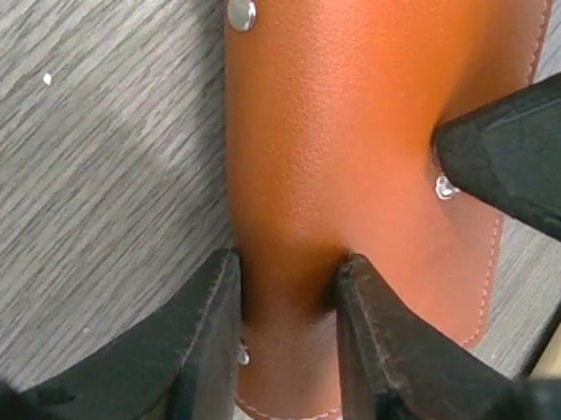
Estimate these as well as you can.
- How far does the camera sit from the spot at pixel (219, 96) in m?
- 0.145 m
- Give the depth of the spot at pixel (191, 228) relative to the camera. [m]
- 0.154 m
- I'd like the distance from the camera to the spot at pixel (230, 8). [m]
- 0.126 m
